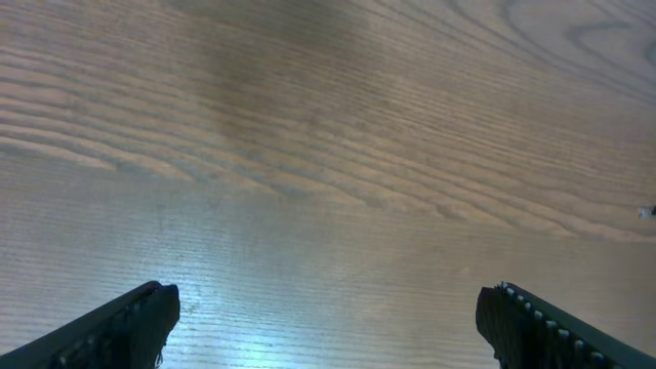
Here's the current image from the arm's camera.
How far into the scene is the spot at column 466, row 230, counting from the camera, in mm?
363 mm.
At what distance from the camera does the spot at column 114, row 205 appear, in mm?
268 mm.
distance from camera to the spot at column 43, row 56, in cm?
25.5 cm.
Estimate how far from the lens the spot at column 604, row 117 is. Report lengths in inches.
16.6 in.
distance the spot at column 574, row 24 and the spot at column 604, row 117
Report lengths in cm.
12.4 cm.
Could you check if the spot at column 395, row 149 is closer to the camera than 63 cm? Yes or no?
Yes.
